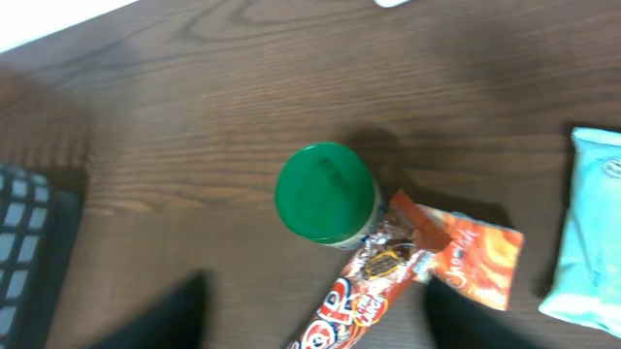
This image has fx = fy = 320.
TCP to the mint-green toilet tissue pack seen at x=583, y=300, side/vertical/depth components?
0.167 m to the right; 0.081 m down; 0.068 m forward

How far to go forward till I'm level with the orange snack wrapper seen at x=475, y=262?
About 0.093 m

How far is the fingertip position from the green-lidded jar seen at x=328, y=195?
About 0.113 m

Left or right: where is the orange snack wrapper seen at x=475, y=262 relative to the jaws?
Right

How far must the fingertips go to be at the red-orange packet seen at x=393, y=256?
About 0.144 m

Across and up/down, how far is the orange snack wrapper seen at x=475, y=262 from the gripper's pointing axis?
0.110 m to the right; 0.073 m down

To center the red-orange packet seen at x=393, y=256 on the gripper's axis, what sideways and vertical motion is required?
0.058 m to the right; 0.079 m down

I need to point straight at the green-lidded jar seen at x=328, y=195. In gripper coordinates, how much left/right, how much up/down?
0.011 m to the right; 0.031 m down

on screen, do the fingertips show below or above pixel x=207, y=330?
Above

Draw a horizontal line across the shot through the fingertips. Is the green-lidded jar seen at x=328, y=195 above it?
Yes

